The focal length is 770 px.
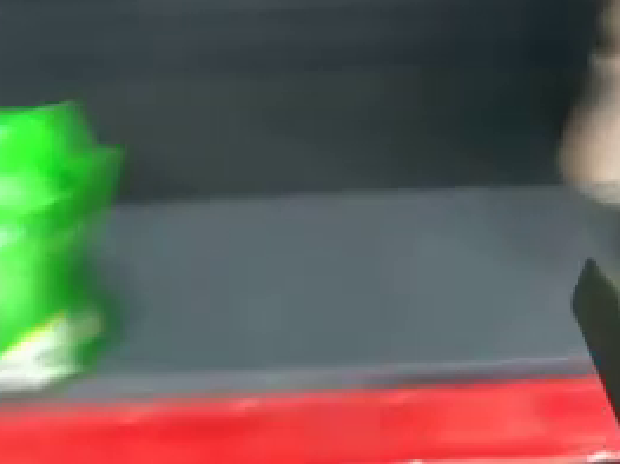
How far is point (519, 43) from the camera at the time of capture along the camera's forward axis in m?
0.562

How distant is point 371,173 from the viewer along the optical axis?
0.462 metres

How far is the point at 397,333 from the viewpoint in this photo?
0.356 metres

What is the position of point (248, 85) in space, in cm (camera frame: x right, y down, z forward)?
(-4.1, -9.5, 53.1)

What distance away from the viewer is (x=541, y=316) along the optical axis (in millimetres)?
374

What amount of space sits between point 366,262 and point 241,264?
2.44 inches

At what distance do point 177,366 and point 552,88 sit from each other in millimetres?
344

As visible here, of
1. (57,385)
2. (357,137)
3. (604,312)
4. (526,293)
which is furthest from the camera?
(357,137)

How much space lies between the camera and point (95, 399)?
1.015ft

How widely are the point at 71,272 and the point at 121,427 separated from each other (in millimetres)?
72

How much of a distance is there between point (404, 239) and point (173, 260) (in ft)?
0.392

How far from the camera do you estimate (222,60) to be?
0.539 meters

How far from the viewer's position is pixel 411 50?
0.554m

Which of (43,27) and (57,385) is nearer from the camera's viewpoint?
(57,385)

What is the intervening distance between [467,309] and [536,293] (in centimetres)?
3.8

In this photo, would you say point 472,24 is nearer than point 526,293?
No

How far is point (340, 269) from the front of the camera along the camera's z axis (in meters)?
0.390

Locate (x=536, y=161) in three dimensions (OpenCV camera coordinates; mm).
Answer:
(131, -39, 481)

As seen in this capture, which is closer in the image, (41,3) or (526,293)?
(526,293)

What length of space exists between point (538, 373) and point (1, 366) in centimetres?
22.6

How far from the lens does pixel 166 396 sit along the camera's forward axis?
31.5 centimetres

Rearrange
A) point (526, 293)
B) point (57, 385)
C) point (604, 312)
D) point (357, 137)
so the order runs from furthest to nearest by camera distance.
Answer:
point (357, 137), point (526, 293), point (57, 385), point (604, 312)

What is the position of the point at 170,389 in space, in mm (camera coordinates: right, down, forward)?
(-57, 66, 317)
